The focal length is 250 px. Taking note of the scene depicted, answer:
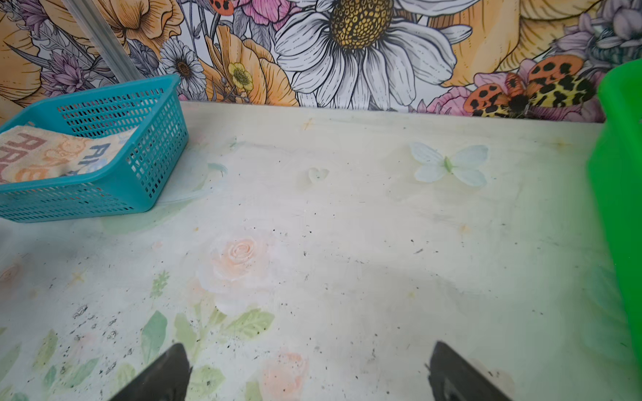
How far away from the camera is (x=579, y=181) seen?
314 mm

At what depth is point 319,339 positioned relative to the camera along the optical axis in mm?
238

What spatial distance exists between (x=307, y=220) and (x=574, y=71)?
0.414 meters

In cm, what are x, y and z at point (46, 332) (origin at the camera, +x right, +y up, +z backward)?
(-34.6, -15.5, -28.2)

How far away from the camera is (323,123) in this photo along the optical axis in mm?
471

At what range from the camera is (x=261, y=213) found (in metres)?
0.352

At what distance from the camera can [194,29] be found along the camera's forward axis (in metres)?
0.526

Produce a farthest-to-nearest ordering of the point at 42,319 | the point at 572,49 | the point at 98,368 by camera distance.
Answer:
the point at 572,49 > the point at 42,319 > the point at 98,368

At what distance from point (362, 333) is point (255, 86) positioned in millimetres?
530

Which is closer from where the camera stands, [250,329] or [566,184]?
[250,329]

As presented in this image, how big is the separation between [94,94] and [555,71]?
0.780m

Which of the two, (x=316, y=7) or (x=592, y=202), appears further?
(x=316, y=7)

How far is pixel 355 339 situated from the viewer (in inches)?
9.25

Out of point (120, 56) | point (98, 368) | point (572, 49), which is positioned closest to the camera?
point (98, 368)

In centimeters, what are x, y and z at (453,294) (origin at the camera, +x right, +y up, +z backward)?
(13.3, -8.9, -25.0)

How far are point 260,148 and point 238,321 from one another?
0.945 feet

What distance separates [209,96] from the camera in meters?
0.640

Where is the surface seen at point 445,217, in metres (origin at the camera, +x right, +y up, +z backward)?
(0.152, -0.021, -0.307)

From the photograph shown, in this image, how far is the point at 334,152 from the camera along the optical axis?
1.358 feet

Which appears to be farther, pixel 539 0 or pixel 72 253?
pixel 72 253

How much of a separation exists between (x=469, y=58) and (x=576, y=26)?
0.362 ft

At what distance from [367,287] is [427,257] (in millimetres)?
75

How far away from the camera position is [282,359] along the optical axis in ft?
0.757
